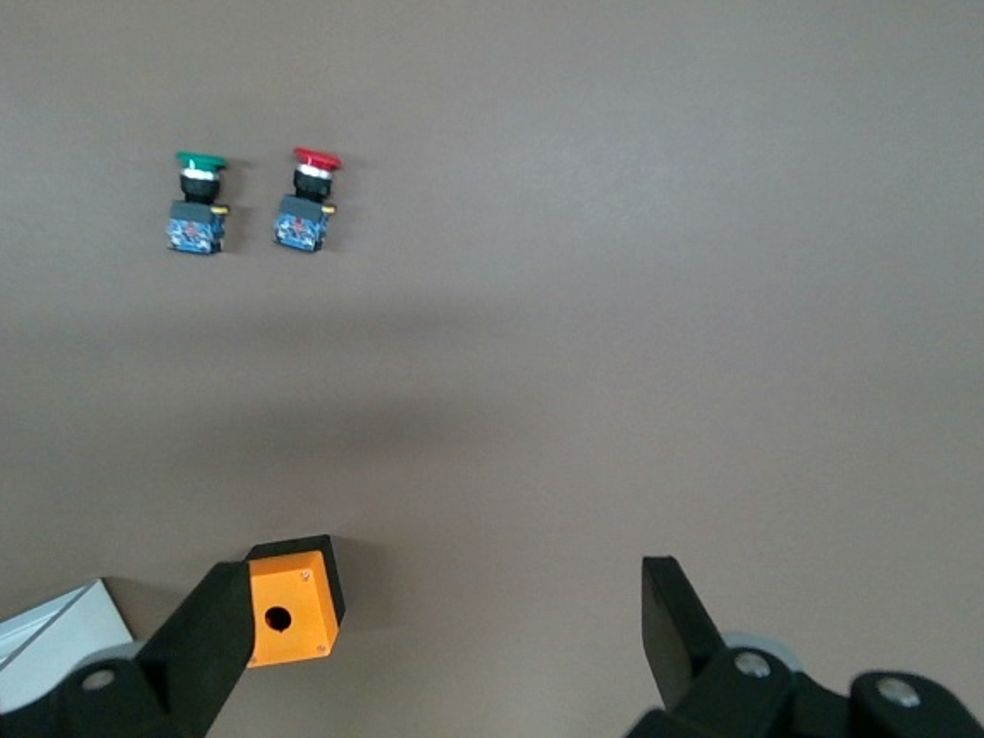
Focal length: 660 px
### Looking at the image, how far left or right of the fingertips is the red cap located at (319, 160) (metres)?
left 0.120

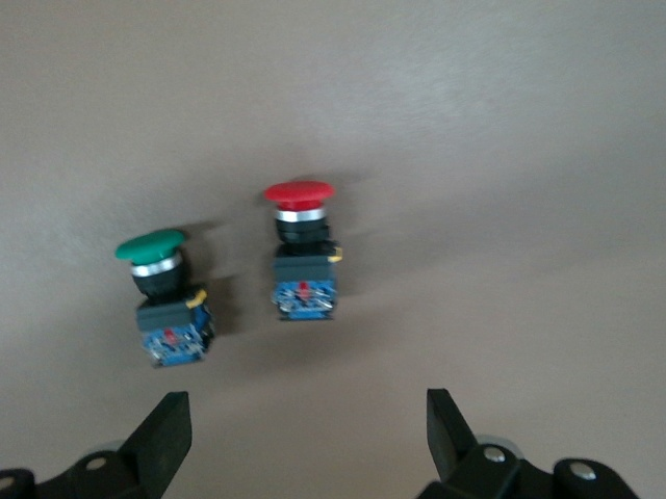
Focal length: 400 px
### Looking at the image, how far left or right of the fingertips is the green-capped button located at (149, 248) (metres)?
left 0.093

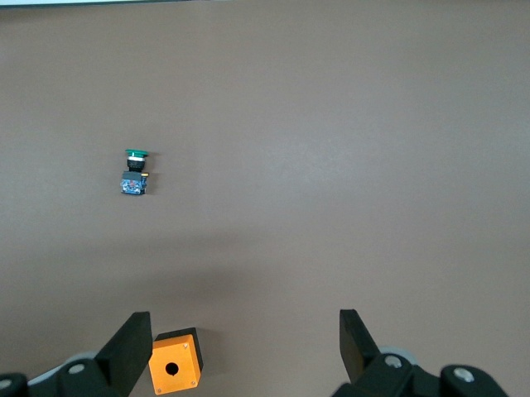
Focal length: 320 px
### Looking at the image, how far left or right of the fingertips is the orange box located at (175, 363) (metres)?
left 0.137

